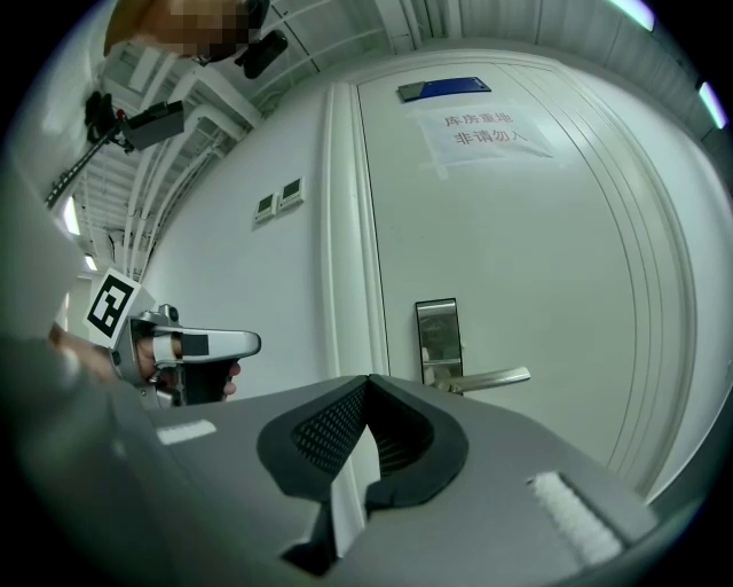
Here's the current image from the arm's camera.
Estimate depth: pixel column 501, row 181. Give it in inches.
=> 9.7 inches.
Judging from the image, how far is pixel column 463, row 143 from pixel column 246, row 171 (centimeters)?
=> 78.8 centimeters.
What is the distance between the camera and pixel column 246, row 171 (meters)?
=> 0.553 meters.
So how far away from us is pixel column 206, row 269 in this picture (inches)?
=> 22.5 inches.
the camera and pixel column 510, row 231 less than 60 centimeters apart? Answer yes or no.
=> Yes.
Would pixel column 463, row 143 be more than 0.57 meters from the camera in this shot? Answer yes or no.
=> No.
